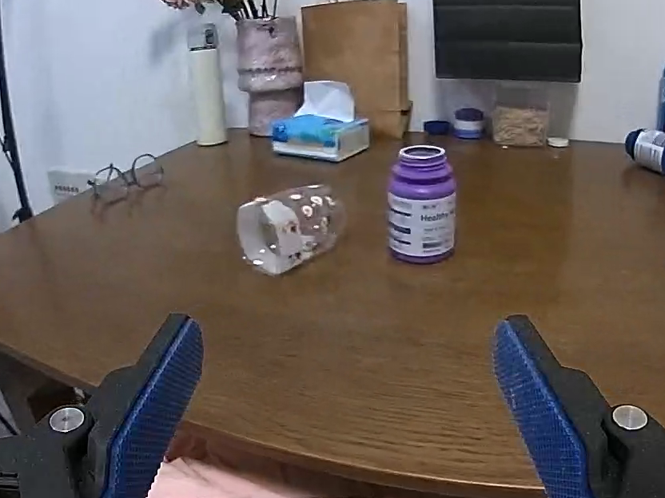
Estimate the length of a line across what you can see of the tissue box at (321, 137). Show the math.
Actual size ≈ 16.4 cm
Opposite edges: (272, 134), (369, 141)
Size in pixels = √((369 − 272)² + (141 − 134)²) = 97 px
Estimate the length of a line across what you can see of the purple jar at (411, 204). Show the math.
Actual size ≈ 6.1 cm
Opposite edges: (388, 204), (455, 204)
Size in pixels = 455 − 388 = 67 px
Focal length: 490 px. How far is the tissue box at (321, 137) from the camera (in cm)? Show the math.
Depth = focal length × actual size / size in pixels = 490 × 16.4 / 97 = 82.8 cm
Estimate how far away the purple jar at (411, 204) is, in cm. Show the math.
Depth = focal length × actual size / size in pixels = 490 × 6.1 / 67 = 44.6 cm
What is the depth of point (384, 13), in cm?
88.1
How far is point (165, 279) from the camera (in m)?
0.432
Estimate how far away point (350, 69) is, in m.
0.925
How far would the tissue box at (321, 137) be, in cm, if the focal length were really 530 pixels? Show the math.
Depth = focal length × actual size / size in pixels = 530 × 16.4 / 97 = 89.6 cm
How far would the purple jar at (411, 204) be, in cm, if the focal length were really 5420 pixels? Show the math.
Depth = focal length × actual size / size in pixels = 5420 × 6.1 / 67 = 493.5 cm
